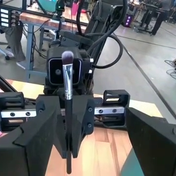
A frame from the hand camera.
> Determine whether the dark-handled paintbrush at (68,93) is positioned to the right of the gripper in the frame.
nope
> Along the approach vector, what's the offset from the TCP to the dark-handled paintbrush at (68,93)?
26 millimetres
